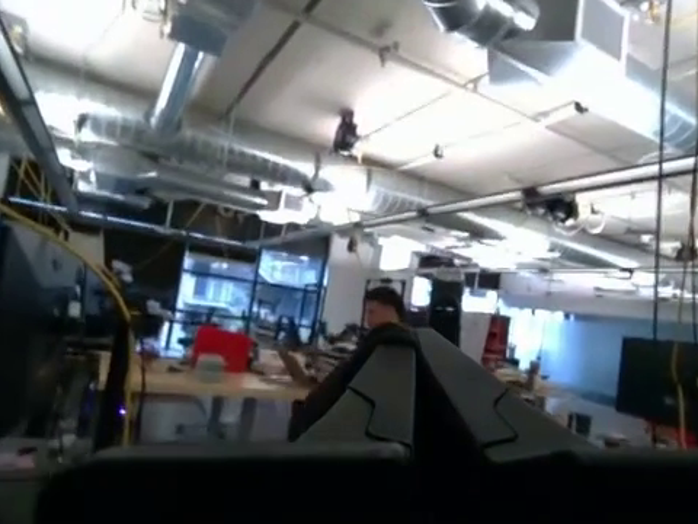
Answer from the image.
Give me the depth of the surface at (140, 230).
Around 178.5 in.
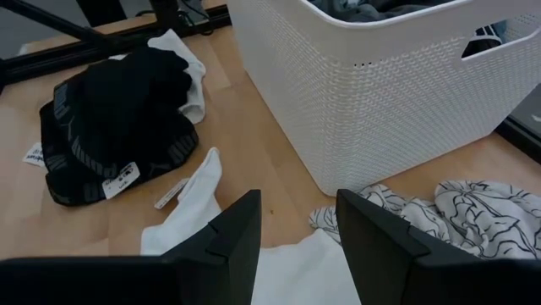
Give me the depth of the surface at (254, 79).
Around 18.3 in.
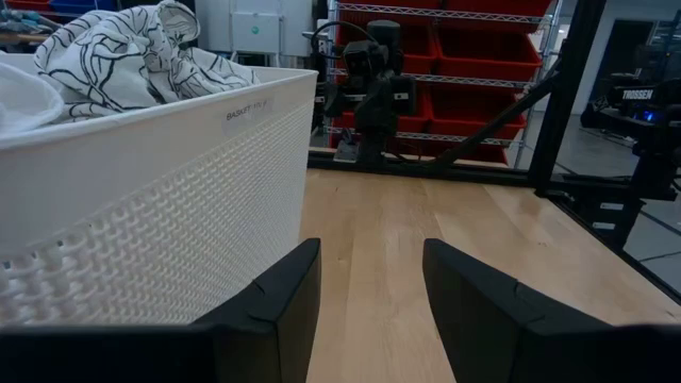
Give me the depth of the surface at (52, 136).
Around 2.9 in.
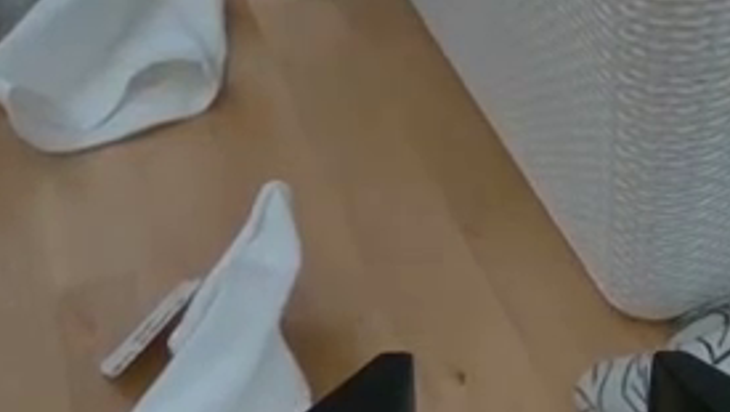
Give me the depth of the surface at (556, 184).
Around 12.9 in.
